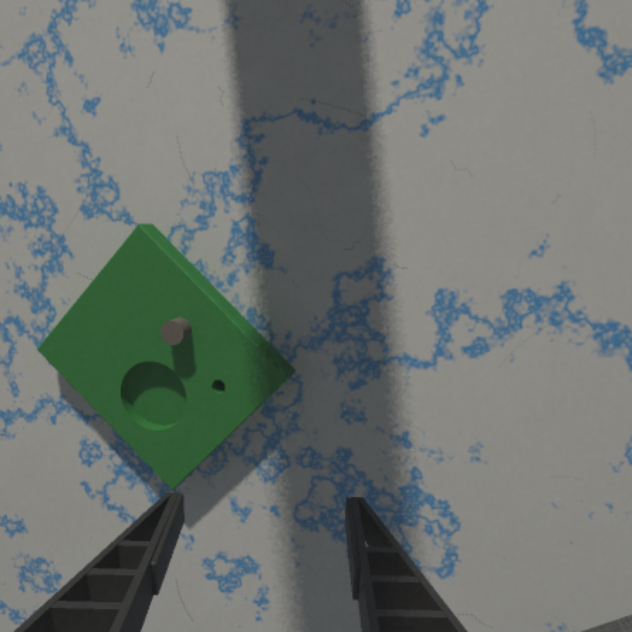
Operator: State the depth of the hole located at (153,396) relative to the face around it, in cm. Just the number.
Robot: 0.5
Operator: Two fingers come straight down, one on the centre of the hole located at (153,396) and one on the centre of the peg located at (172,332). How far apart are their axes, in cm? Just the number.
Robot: 2.8
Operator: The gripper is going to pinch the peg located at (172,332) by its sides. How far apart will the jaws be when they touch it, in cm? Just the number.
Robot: 0.9
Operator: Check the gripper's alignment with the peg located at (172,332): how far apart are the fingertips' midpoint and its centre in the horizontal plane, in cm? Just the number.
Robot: 6.1
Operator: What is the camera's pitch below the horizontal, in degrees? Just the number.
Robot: 75
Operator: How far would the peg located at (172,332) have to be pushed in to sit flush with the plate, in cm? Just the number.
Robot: 0.7
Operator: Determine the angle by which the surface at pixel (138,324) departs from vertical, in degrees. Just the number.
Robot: 90
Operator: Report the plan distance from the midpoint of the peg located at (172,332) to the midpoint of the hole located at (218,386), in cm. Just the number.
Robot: 2.5
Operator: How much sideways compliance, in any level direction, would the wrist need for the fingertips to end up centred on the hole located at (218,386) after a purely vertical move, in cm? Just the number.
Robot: 3.7
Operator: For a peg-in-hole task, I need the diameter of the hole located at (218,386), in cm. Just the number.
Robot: 0.5
